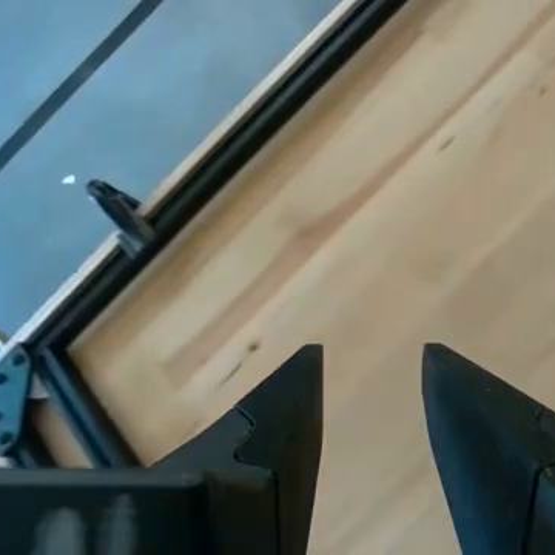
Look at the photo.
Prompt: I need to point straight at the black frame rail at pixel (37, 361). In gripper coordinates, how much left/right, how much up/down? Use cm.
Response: left 23.7 cm and down 13.1 cm

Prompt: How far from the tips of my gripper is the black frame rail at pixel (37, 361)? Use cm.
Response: 36.0 cm

